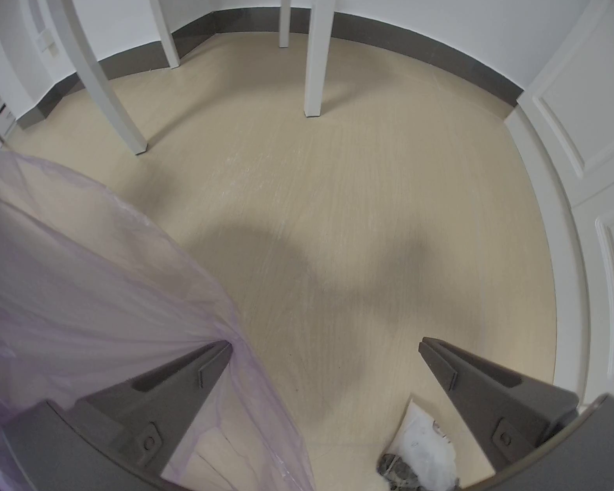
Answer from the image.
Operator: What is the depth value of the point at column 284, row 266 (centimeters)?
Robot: 24.8 cm
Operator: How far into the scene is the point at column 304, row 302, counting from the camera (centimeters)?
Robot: 23.5 cm
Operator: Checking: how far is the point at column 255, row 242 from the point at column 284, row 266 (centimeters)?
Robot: 4.9 cm
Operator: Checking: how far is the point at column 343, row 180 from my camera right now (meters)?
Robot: 0.292 m
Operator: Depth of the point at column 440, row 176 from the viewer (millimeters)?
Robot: 307 mm
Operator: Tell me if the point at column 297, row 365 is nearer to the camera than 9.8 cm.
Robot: no
